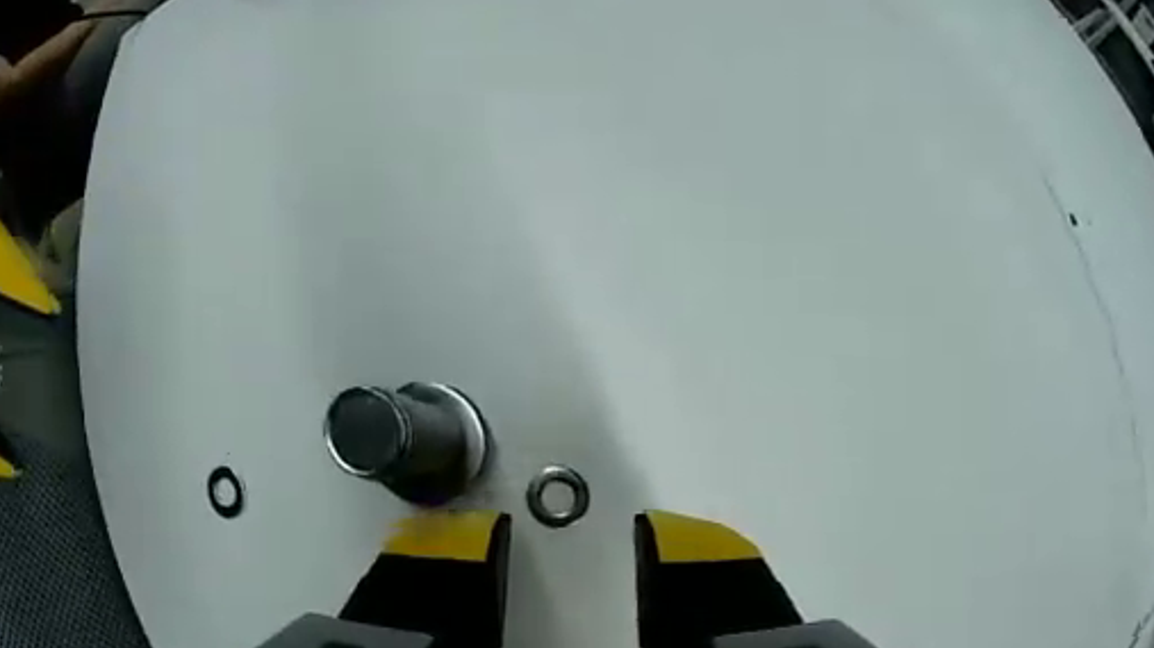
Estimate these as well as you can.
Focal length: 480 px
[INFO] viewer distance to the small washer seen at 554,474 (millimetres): 147
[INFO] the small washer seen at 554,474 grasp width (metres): 0.020
